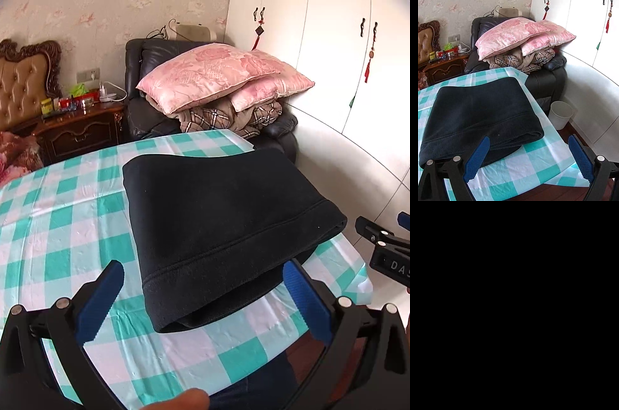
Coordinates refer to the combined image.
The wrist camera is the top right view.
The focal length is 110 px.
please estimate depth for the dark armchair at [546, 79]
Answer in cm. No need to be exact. about 89 centimeters
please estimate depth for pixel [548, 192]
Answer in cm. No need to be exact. about 49 centimeters
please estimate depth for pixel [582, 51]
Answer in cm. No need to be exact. about 74 centimeters
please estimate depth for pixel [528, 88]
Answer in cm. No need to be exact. about 85 centimeters
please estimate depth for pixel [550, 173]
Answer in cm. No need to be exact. about 20 centimeters
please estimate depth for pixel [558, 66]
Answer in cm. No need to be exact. about 91 centimeters
